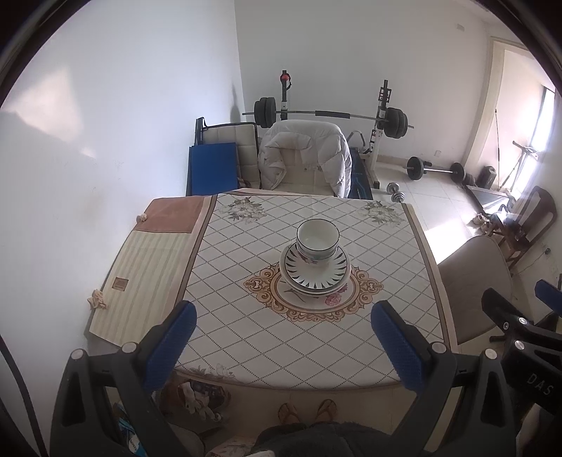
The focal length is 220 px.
Find the distance between the surface at (288, 230) and the camera.
=> Maybe 74.3 cm.
Please determine whether the surface at (326, 333) is closer to the camera than the surface at (315, 379).
=> No
how far past the surface at (211, 367) is the surface at (465, 224), depth-wise
=> The surface at (465, 224) is farther by 124.9 cm.
the depth at the surface at (273, 247)?
=> Roughly 70.0 cm from the viewpoint.
Camera-to-surface at (134, 108) range?
=> Maybe 63.3 cm.
How far is the surface at (288, 230) away from the surface at (273, 247)?
=> Straight line: 8.8 cm.
Length of the straight line joining the surface at (465, 224) and the surface at (315, 379)?
=> It's about 234.3 cm.
Calculate the distance from the surface at (326, 333) to the surface at (211, 367).
=> Around 30.9 cm.
